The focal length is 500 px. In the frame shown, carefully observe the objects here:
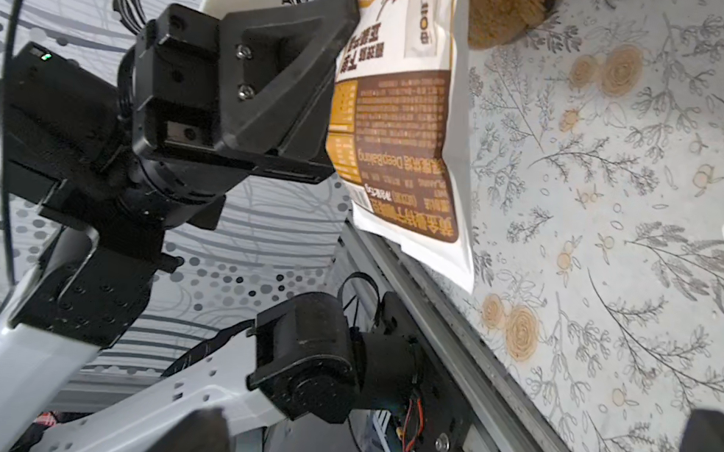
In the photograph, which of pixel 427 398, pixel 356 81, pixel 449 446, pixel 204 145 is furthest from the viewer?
pixel 427 398

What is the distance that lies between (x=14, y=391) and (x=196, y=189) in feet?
0.60

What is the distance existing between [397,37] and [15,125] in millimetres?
216

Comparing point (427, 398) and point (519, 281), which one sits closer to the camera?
point (519, 281)

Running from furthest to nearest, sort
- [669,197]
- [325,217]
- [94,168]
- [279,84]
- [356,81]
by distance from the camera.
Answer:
[325,217] → [94,168] → [669,197] → [279,84] → [356,81]

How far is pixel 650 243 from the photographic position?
287mm

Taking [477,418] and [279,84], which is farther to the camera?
[477,418]

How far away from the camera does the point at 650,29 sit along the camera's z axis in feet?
1.02

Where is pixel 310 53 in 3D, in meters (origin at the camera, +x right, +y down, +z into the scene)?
(-0.022, -0.072, 0.220)

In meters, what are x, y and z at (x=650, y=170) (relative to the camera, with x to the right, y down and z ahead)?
(0.189, -0.032, 0.295)

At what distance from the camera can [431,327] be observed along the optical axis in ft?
1.64

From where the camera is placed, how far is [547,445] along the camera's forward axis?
346mm

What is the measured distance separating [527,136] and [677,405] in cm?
23.4

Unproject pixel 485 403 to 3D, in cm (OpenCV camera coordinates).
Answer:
(10.4, 13.3, 41.1)

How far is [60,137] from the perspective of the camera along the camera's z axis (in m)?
0.29

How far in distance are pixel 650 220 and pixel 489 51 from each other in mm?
281

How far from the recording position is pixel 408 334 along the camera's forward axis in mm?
514

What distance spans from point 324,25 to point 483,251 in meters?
0.29

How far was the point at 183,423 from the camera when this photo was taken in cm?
9.7

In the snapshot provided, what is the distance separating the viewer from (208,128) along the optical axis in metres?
0.25

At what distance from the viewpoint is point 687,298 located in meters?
0.26

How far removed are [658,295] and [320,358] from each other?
257 mm

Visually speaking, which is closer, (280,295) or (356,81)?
(356,81)
